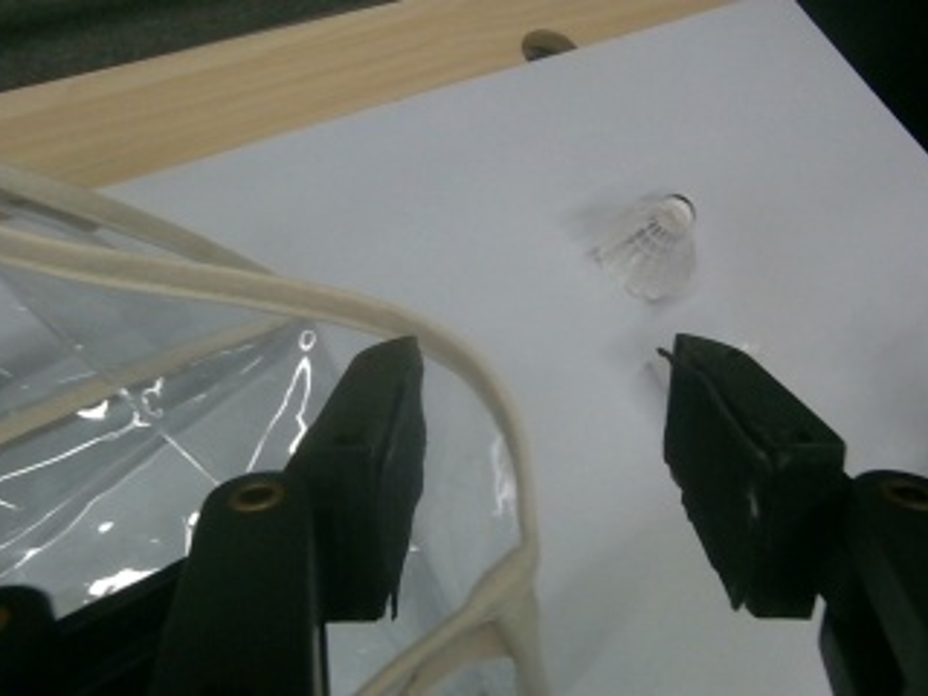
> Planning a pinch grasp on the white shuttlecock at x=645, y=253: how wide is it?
Around 2.7in across.
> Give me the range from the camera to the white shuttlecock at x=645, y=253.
Approximately 16.4in.
